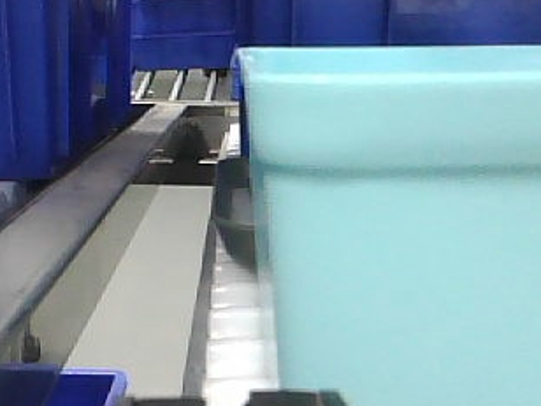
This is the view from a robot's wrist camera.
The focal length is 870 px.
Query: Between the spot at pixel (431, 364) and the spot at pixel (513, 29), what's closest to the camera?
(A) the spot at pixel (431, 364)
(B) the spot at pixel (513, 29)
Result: A
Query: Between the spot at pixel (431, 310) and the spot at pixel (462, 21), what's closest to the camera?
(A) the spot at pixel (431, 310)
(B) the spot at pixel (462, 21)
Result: A
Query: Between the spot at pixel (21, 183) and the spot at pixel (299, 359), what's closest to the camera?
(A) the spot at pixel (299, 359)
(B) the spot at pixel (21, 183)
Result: A
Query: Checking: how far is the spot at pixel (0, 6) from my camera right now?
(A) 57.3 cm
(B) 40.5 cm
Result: A
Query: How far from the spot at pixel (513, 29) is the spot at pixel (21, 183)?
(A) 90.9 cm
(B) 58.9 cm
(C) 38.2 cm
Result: C
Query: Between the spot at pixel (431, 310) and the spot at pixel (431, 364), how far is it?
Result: 1.4 cm
